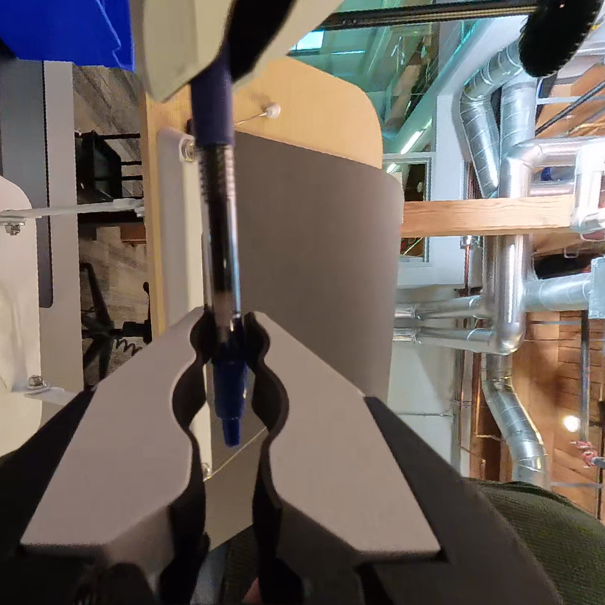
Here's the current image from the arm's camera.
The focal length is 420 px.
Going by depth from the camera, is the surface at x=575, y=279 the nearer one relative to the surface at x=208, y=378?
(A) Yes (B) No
(B)
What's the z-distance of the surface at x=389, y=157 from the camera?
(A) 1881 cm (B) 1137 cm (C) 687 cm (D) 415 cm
(D)
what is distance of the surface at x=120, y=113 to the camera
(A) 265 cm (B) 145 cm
(A)
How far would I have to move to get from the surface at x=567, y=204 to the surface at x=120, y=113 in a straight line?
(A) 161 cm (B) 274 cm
(B)
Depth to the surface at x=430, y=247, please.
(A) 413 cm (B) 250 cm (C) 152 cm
(A)
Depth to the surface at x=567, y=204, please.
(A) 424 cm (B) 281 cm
(B)
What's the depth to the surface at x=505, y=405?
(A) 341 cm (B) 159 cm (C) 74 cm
(A)
